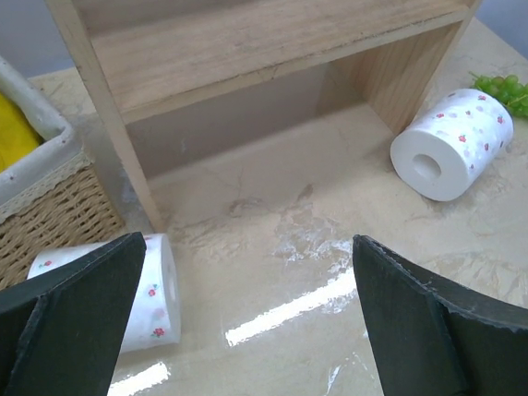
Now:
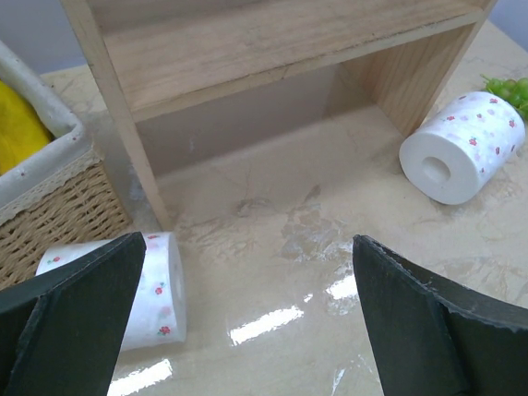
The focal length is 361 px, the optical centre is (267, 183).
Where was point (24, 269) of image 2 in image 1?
[15, 273]
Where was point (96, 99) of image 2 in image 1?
[85, 101]
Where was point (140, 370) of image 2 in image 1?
[135, 373]
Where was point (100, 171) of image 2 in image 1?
[91, 173]
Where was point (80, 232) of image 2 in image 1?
[72, 235]
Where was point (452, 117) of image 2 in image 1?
[442, 114]
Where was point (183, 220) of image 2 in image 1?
[175, 221]
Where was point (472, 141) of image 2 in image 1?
[461, 138]
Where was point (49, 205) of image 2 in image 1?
[39, 209]
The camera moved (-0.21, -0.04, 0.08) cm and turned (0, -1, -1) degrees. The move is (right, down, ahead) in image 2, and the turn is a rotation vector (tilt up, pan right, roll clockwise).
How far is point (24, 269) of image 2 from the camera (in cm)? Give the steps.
Match in image 1: (15, 273)
Lens distortion: small
Without the rotation = (15, 273) rotated by (0, 1, 1) degrees = (23, 268)
Shift in x = 23 − 24 = -1 px, too small to triangulate
Estimated depth ≈ 35.7 cm
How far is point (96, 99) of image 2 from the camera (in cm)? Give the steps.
Match in image 1: (85, 101)
Lens distortion: small
Without the rotation = (85, 101) rotated by (0, 1, 1) degrees = (94, 99)
Shift in x = 94 − 96 = -2 px, too small to triangulate
Estimated depth ≈ 56.5 cm
